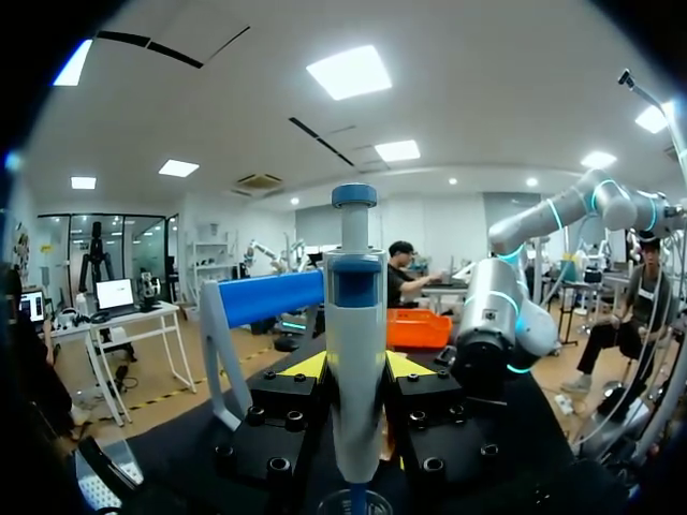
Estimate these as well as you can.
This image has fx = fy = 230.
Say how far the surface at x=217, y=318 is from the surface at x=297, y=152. That's roughly 3.35 m.
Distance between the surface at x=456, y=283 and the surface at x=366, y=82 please Just about 2.05 m.
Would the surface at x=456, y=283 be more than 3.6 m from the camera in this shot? no
